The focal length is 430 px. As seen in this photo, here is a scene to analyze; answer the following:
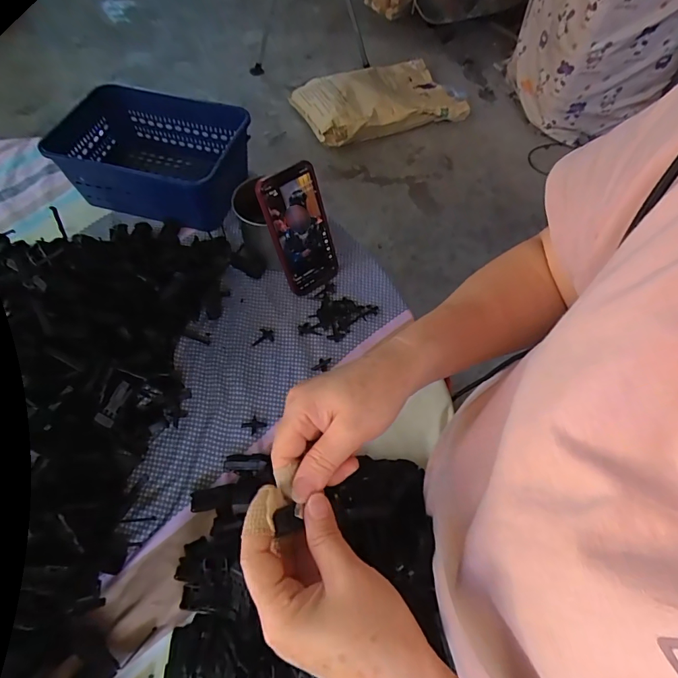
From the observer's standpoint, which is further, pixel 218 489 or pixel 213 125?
pixel 213 125

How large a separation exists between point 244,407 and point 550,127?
2291 mm

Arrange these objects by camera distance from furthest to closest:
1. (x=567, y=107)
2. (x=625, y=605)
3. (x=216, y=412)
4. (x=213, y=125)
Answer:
1. (x=567, y=107)
2. (x=213, y=125)
3. (x=216, y=412)
4. (x=625, y=605)

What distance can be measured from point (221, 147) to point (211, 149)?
0.061 feet

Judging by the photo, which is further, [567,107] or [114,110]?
[567,107]

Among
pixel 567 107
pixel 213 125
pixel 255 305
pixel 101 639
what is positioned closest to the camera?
pixel 101 639

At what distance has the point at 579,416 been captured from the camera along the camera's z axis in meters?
0.184

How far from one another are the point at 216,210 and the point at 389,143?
166.6 centimetres

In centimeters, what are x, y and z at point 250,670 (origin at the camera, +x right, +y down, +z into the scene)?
(-7.1, 26.4, 34.1)

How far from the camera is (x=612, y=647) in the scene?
5.74 inches

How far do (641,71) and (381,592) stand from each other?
2.526m

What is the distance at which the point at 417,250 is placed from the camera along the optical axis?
167.1 centimetres

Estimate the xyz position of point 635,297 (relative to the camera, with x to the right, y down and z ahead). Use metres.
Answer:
(0.125, -0.017, 0.180)

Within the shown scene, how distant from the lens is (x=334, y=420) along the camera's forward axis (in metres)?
0.260

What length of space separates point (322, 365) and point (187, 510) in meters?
0.215

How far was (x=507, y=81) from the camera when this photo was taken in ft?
7.878

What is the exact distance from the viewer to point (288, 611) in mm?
214

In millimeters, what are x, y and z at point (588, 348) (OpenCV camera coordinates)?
(111, 4, 191)

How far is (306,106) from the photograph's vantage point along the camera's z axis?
2.051 m

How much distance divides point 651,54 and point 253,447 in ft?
7.900

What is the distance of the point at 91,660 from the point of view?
37.3cm

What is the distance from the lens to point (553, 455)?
0.616 feet

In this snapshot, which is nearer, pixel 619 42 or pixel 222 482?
pixel 222 482
